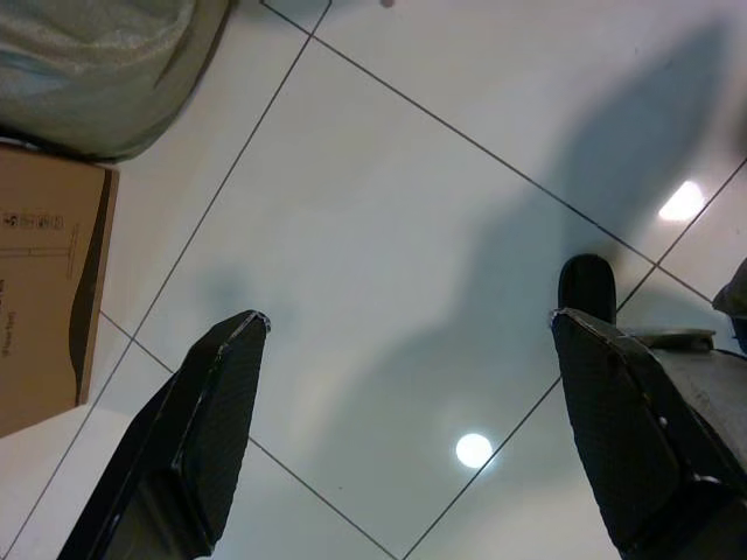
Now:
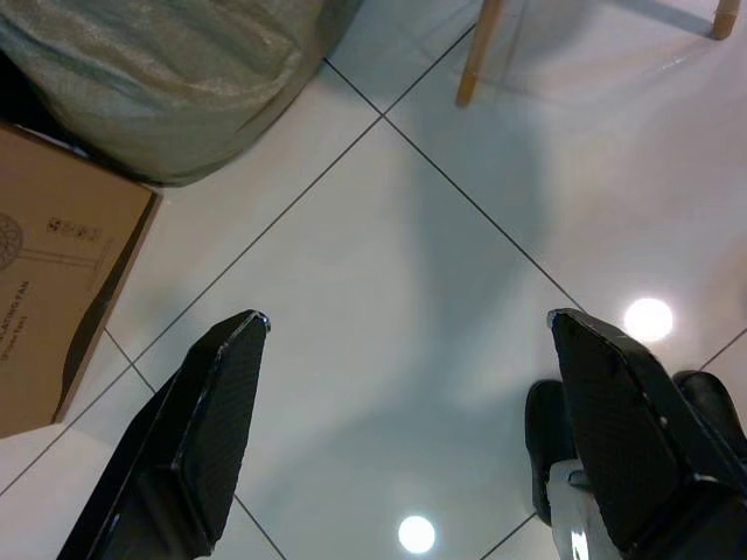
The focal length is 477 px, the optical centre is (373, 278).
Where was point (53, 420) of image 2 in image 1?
[76, 403]
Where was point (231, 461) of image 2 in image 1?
on the gripper
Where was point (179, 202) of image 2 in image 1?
[135, 173]
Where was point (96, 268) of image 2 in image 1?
[70, 255]
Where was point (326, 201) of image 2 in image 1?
[273, 139]
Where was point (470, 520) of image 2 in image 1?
[475, 423]
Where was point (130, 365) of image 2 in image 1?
[131, 340]
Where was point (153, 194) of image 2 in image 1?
[107, 171]
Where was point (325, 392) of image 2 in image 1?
[313, 329]
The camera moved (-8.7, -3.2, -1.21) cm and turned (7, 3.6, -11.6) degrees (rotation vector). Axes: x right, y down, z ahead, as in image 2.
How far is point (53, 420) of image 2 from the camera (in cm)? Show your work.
Same point in image 1: (76, 403)
Lens distortion: small
With the camera's turn undone = (76, 403) rotated by (-7, -3.6, 11.6) degrees = (-5, 403)
Shift in x = -5 - 53 = -58 px
Pixels from centre = -5 - 373 = -378 px
Depth = (focal length × move right - pixels from centre × move ahead) / shift = (477 × (-8.7) - (-378) × (-1.21)) / (-58) = (-4149.9 - 457.38) / (-58) = -4607.28 / (-58) = 79.4 cm
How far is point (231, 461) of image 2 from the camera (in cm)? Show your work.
Same point in image 1: it moves with the camera, so can't triangulate
Depth ≈ 9.0 cm
